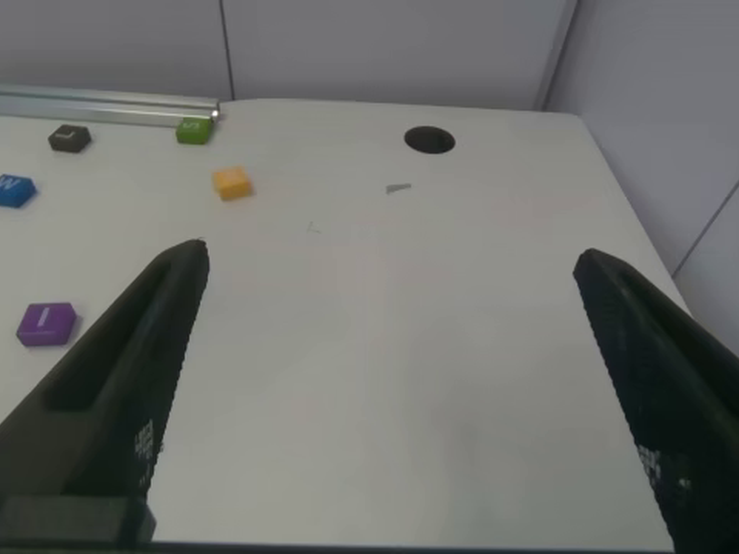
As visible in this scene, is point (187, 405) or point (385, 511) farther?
point (187, 405)

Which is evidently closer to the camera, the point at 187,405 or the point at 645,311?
the point at 645,311

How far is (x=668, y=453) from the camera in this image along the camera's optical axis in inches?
3.40

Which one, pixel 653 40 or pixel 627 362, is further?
pixel 653 40

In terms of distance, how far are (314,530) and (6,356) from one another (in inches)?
9.97

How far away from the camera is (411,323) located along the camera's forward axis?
1.293 ft

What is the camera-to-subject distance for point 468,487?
30.8 cm

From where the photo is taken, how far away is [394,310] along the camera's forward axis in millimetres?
403

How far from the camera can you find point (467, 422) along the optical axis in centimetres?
33.9

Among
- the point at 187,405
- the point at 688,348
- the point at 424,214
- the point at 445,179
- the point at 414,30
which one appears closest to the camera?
the point at 688,348

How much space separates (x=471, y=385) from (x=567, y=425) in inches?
2.68

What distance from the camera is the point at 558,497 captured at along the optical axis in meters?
0.308

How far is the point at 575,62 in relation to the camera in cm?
66.2

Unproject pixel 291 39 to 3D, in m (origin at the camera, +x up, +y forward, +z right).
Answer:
(0.289, 0.605, -0.095)

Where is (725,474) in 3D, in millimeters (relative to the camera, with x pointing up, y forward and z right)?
(-29, 73, 52)

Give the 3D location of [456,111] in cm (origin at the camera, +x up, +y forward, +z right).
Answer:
(20.8, 63.4, 10.9)

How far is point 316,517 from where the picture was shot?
0.288m

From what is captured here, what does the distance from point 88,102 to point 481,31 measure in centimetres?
47.4

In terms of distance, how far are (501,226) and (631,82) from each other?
0.764ft

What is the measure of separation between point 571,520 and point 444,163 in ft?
1.223

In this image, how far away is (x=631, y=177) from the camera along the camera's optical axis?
549 mm

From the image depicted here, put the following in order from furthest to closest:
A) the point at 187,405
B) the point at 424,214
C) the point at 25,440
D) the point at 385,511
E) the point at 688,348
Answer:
the point at 424,214
the point at 187,405
the point at 385,511
the point at 688,348
the point at 25,440
